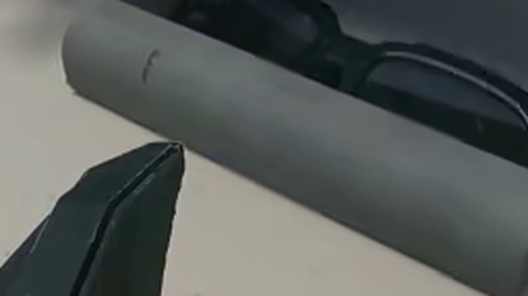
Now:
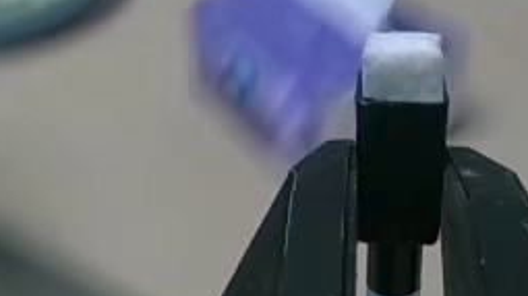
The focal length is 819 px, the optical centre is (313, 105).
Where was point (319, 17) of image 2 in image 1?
out of view
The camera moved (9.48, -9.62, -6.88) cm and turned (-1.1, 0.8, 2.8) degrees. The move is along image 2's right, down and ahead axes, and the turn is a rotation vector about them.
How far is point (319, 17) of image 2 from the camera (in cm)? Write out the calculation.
In image 1: out of view, so can't triangulate
Depth ≈ 40.6 cm
